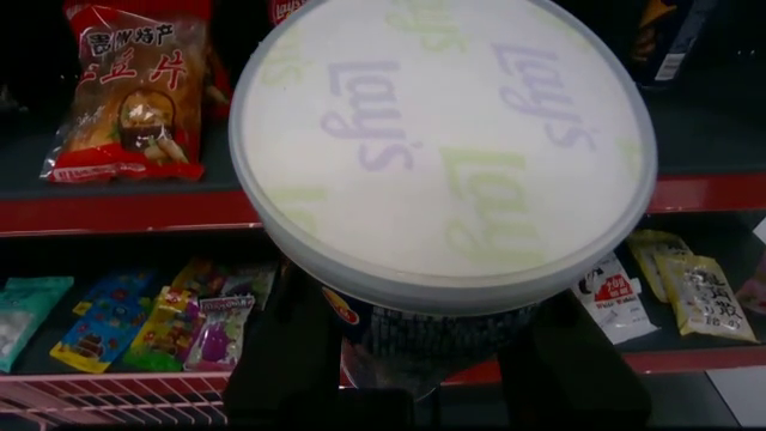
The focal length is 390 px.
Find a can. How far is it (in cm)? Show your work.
Position in the image: (674, 18)
Opposite edges: (640, 23), (690, 48)
Size in the image = √((690 - 640)² + (48 - 23)²) = 56 px
True size ≈ 6.9 cm
Depth = focal length × true size / size in the image = 390 × 6.9 / 56 = 48.1 cm
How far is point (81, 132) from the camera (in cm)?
42.9
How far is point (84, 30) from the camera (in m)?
0.464
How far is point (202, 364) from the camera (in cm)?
67.4
